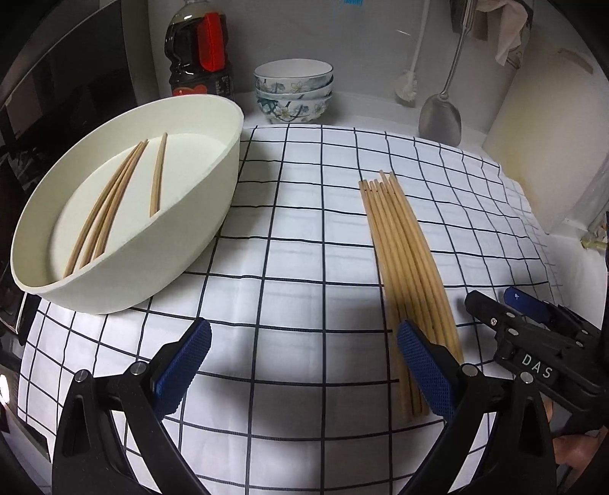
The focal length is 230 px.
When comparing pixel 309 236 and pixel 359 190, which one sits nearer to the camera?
pixel 309 236

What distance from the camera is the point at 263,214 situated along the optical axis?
0.704ft

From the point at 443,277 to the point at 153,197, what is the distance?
11.25 inches

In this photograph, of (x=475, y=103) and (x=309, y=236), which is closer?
(x=309, y=236)

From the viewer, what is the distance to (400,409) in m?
0.13

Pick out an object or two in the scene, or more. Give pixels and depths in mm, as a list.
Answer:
- stacked bowls (293,91): 251 mm
- cream-white basin (198,213): 138 mm
- cloth (297,244): 198 mm

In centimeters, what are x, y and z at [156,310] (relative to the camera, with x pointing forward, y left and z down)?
(15.4, 11.7, 4.3)

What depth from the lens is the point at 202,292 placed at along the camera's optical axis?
6.56 inches

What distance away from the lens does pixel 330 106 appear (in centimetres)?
36.4

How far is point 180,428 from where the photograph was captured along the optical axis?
10.6 cm

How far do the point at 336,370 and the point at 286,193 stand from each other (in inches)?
6.71

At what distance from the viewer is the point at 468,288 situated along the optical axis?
0.607 ft

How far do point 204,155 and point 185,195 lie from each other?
5.88 inches

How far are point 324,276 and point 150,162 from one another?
24.6cm

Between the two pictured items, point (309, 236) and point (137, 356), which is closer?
point (137, 356)

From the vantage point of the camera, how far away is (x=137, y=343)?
136mm

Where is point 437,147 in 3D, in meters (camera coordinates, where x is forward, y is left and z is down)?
(0.293, -0.205, -0.166)

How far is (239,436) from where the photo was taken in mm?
111
